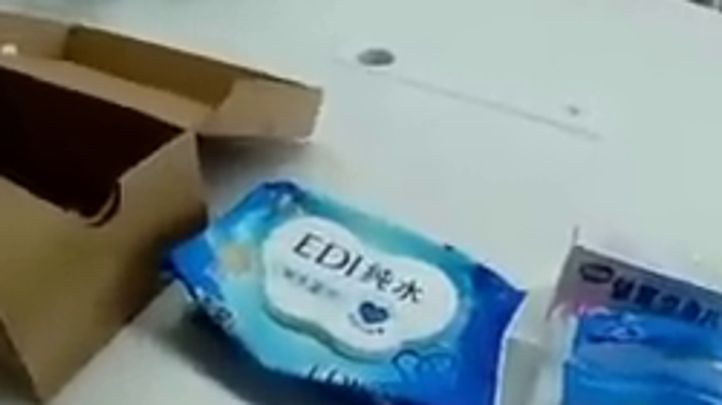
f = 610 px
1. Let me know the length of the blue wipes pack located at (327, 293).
About 6.8 in.
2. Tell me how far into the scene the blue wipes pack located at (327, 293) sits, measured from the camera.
Estimated at 12.3 in.
